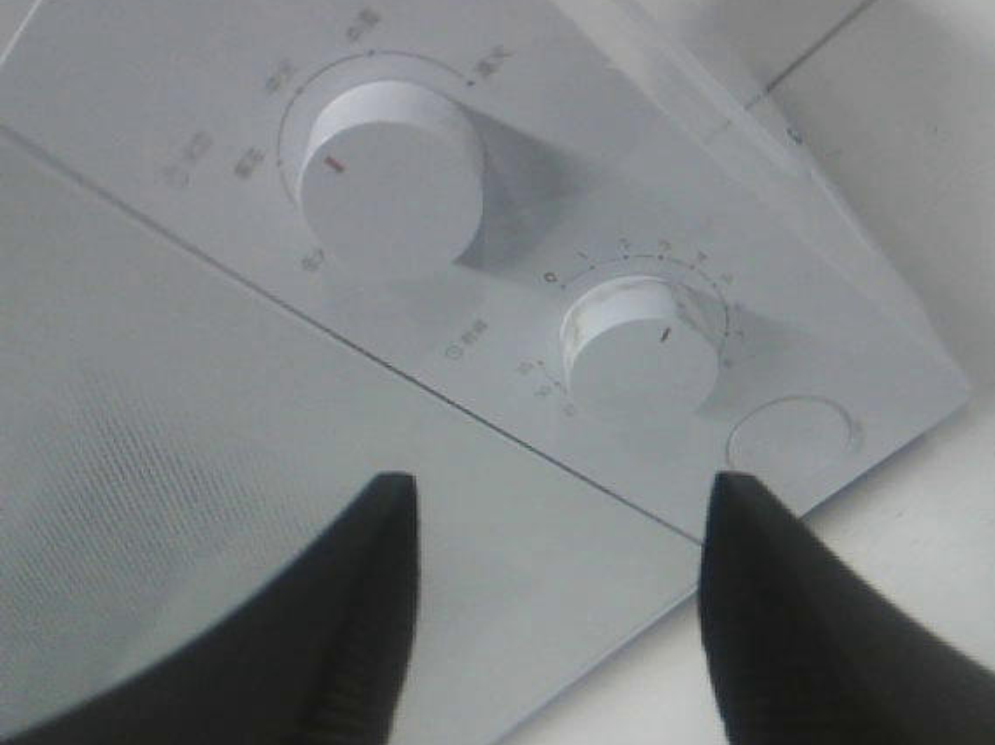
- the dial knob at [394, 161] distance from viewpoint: 17 centimetres
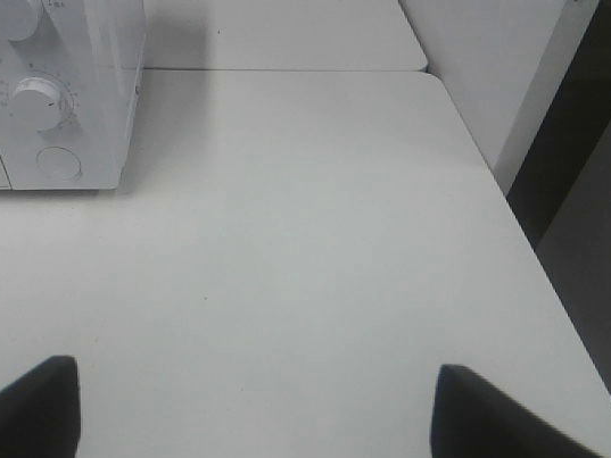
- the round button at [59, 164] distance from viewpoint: 49 centimetres
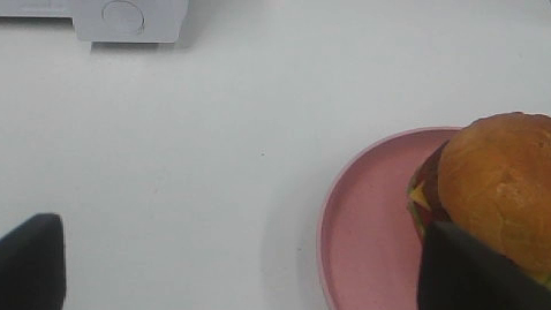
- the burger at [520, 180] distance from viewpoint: 30 centimetres
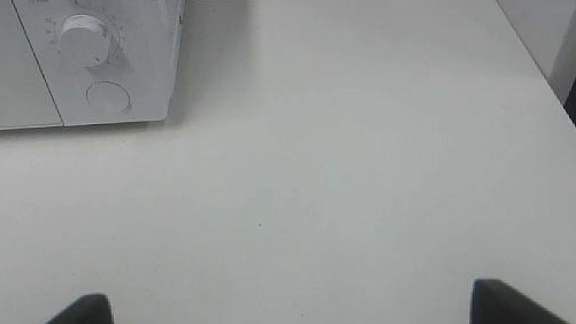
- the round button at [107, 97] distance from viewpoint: 50 centimetres
